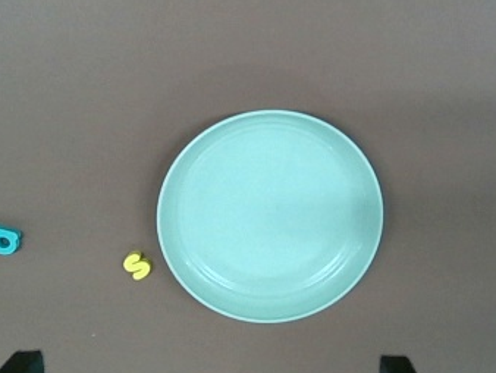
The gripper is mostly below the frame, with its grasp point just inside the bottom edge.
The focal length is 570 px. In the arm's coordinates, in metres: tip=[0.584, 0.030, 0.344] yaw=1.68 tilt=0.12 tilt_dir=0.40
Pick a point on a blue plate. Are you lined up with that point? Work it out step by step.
Blue plate: pixel (269, 210)
Spot straight below the gripper: (223, 139)
Offset right in the picture ≈ 0.039 m
Offset up in the picture ≈ -0.067 m
Picture right, in the arm's axes = (cos(yaw), sin(yaw)) = (cos(1.68), sin(1.68)) = (-0.109, 0.994)
Picture up, in the arm's axes = (-sin(yaw), cos(yaw)) = (-0.994, -0.109)
Move = offset right * picture right + offset up * picture up = 0.039 * (-0.109, 0.994) + (-0.067) * (-0.994, -0.109) = (0.062, 0.046) m
New position = tip + move = (0.584, 0.030) + (0.062, 0.046) = (0.646, 0.076) m
Length of the move = sqrt(0.062^2 + 0.046^2) = 0.077 m
Lined up (within 0.02 m)? 0.077 >= 0.02, so no
